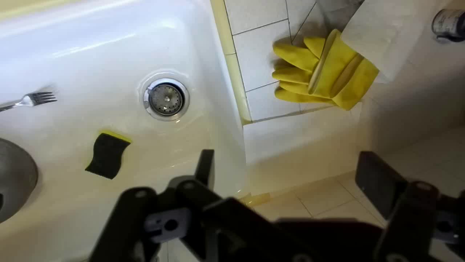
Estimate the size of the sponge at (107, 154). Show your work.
Real span ≈ 11.6 cm
Opposite edges: (100, 175), (116, 133)
Apparent span = sqrt((116 - 100)^2 + (175 - 133)^2) = 45 px
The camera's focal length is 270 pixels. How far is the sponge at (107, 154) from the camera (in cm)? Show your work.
Depth = focal length * real span / apparent span = 270 * 11.6 / 45 = 69.6 cm
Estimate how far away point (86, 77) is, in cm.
59.2
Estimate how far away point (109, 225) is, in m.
0.090
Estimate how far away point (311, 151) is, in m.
0.631
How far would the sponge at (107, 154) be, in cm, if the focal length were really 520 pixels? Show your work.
Depth = focal length * real span / apparent span = 520 * 11.6 / 45 = 134.0 cm
